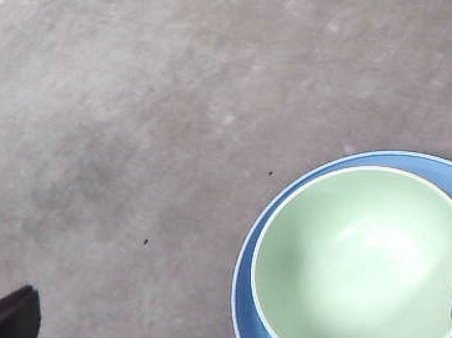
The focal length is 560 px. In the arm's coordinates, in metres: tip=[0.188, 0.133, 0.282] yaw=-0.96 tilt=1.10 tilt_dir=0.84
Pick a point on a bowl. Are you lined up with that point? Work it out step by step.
Bowl: at (365, 271)
Spot straight below the gripper: below the picture
Offset right in the picture ≈ -0.015 m
Offset up in the picture ≈ 0.137 m
Picture right, in the arm's axes = (cos(yaw), sin(yaw)) = (cos(-0.96), sin(-0.96)) = (0.574, -0.819)
Picture up, in the arm's axes = (-sin(yaw), cos(yaw)) = (0.819, 0.574)
Move = offset right * picture right + offset up * picture up = -0.015 * (0.574, -0.819) + 0.137 * (0.819, 0.574) = (0.104, 0.091) m
Target = tip + move = (0.188, 0.133) + (0.104, 0.091) = (0.292, 0.224) m
Length of the move = sqrt(0.104^2 + 0.091^2) = 0.138 m
Lined up (within 0.02 m)? 0.138 >= 0.02, so no
